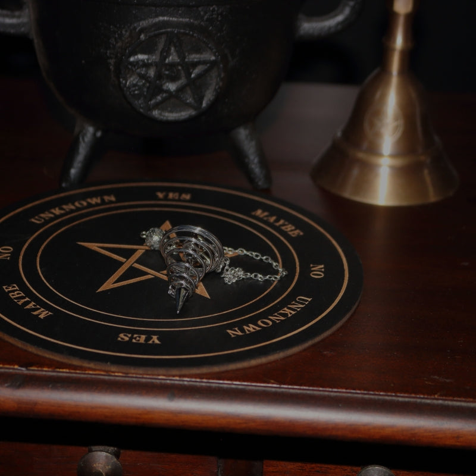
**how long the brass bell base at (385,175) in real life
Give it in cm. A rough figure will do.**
7cm

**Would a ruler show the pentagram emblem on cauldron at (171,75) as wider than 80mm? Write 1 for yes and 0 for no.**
0

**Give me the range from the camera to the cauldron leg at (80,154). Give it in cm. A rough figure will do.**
62cm

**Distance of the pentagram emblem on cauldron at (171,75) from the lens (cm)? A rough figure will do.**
58cm

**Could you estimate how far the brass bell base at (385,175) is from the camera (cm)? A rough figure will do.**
62cm

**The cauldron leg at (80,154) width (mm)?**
13mm

